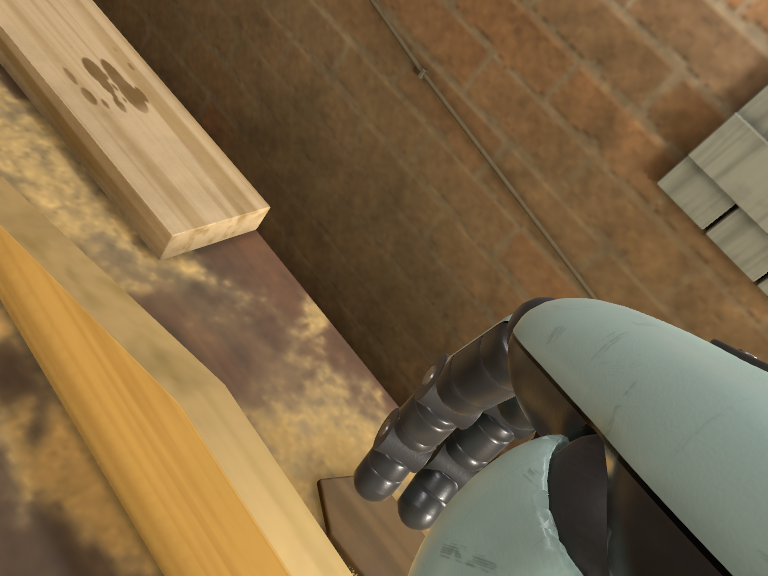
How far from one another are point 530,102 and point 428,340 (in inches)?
19.54

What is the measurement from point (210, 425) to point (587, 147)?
0.87 meters

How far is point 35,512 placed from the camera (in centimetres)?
31.7

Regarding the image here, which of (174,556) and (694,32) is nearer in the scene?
(174,556)

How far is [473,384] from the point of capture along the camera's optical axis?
0.16m

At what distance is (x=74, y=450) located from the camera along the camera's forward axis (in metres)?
0.35

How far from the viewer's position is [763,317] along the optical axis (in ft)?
3.07

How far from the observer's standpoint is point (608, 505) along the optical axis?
0.08 m

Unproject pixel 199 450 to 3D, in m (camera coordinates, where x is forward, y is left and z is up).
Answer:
(0.284, 0.081, -0.072)

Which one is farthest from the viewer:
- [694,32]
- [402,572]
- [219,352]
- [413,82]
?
[413,82]

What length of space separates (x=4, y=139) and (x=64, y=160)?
3.9 cm

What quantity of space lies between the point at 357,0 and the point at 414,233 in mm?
436

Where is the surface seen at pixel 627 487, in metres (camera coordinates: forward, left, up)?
(0.075, -0.028, -0.023)

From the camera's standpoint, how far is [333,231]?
1350 millimetres

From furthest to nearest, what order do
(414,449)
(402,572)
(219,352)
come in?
1. (219,352)
2. (402,572)
3. (414,449)

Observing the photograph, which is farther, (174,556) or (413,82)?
(413,82)

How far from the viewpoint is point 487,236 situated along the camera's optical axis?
3.777 ft

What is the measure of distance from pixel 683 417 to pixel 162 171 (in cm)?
45.9

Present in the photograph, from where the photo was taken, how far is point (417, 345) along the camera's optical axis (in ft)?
4.29

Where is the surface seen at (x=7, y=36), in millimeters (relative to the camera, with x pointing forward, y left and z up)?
(477, 278, 186)

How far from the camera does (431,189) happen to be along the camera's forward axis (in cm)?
119.0

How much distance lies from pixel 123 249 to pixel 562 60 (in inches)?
30.86
